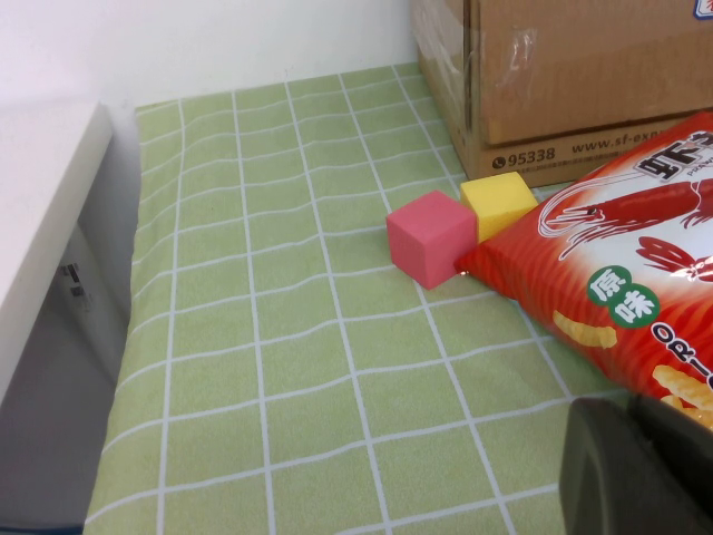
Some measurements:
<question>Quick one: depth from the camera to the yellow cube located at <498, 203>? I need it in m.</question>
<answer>Approximately 0.388 meters.</answer>
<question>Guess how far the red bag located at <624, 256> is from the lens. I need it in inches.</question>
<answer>The red bag located at <624, 256> sits about 11.9 inches away.</answer>
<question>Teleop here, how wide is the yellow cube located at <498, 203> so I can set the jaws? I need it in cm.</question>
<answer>Looks like 3.6 centimeters.</answer>
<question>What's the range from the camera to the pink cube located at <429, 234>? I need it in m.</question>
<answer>It's 0.375 meters away.</answer>
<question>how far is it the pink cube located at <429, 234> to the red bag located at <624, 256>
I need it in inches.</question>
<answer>Straight line: 4.3 inches.</answer>
